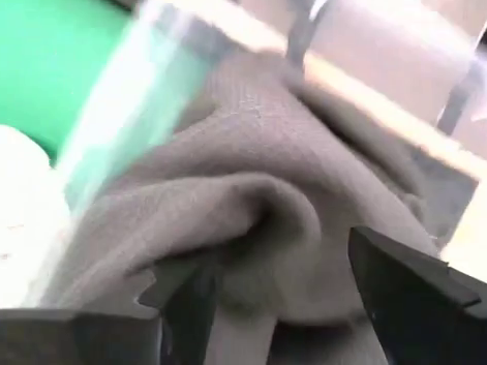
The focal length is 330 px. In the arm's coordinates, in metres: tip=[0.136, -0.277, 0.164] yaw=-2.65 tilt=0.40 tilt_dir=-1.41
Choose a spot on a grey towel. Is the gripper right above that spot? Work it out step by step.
Grey towel: pixel (277, 171)
Where the gripper would land: (284, 234)
Gap right in the picture ≈ -0.002 m
Gap up in the picture ≈ 0.023 m
Picture right, in the arm's axes = (cos(yaw), sin(yaw)) = (cos(-2.65), sin(-2.65)) = (-0.882, -0.472)
Picture up, in the arm's axes = (-sin(yaw), cos(yaw)) = (0.472, -0.882)
Move = gap right × picture right + gap up × picture up = -0.002 × (-0.882, -0.472) + 0.023 × (0.472, -0.882) = (0.013, -0.019) m
New position = tip + move = (0.136, -0.277) + (0.013, -0.019) = (0.149, -0.296) m
Length of the move = √(0.013² + (-0.019)²) = 0.023 m
Lined up (within 0.02 m)? 0.023 ≥ 0.02, so no
